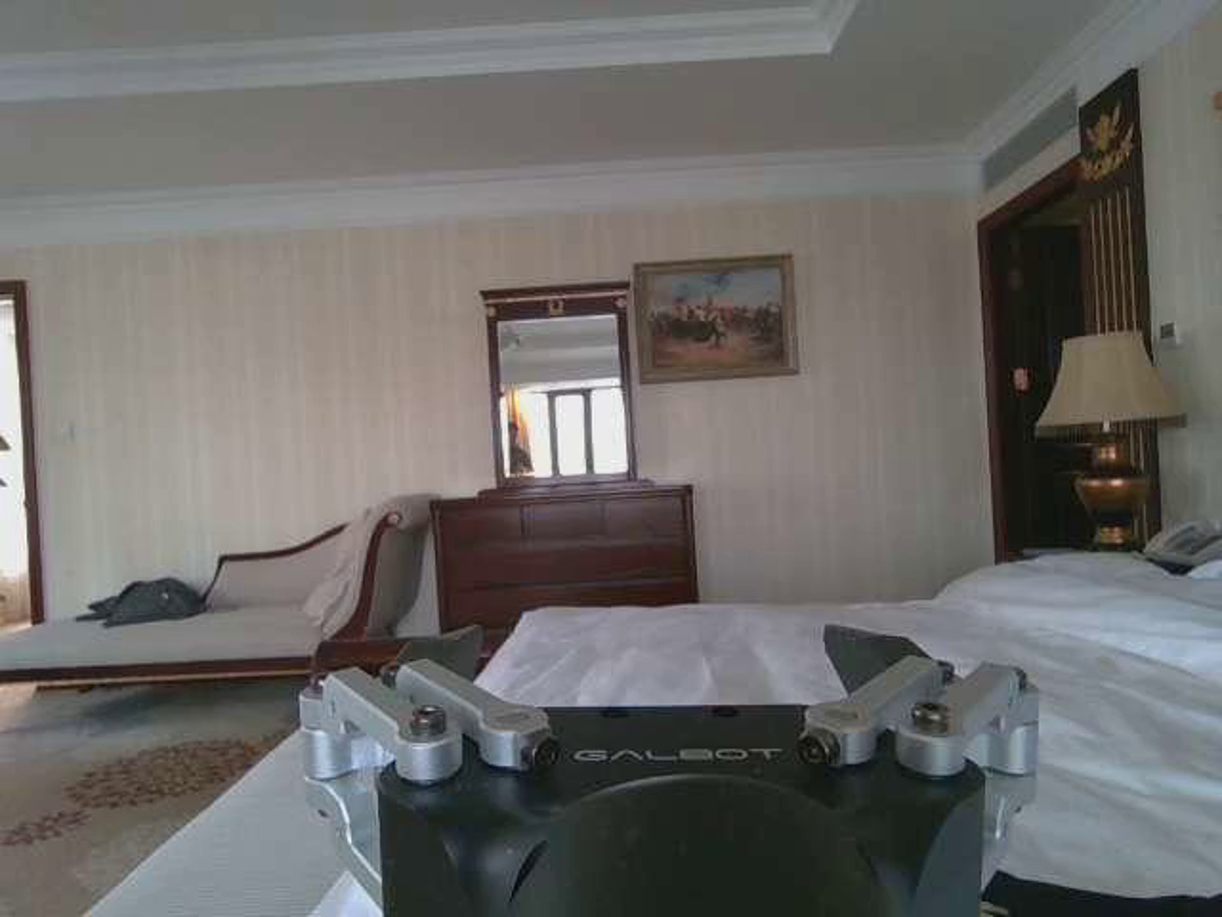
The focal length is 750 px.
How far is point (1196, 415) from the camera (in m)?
2.407
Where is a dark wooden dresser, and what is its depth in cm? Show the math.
Pixel: (608, 543)
Endpoints: (438, 574), (693, 555)
Size in the image = √((693 − 438)² + (574 − 555)²) = 256 px
Physical size ≈ 112.9 cm
Depth = focal length × physical size ÷ size in the image = 750 × 112.9 ÷ 256 = 330.8 cm
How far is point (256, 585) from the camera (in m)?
3.682
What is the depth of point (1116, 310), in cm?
274.0
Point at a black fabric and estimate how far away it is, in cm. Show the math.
Pixel: (159, 600)
Endpoints: (91, 608), (199, 595)
Size in the image = √((199 − 91)² + (608 − 595)²) = 109 px
Physical size ≈ 49.0 cm
Depth = focal length × physical size ÷ size in the image = 750 × 49.0 ÷ 109 = 337.2 cm
